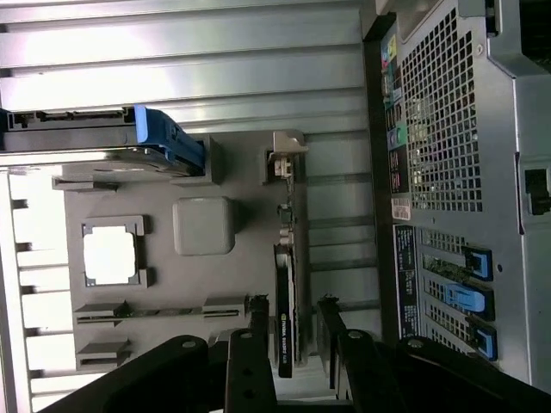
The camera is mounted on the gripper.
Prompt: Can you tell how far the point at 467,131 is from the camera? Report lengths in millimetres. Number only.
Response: 177

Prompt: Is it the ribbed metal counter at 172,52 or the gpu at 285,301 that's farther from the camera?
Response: ribbed metal counter

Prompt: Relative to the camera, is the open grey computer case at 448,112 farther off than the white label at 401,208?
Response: Nope.

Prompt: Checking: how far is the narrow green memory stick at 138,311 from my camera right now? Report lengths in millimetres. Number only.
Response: 296

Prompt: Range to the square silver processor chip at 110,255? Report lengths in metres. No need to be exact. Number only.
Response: 0.29

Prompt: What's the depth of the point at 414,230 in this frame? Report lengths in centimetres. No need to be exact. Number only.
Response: 30

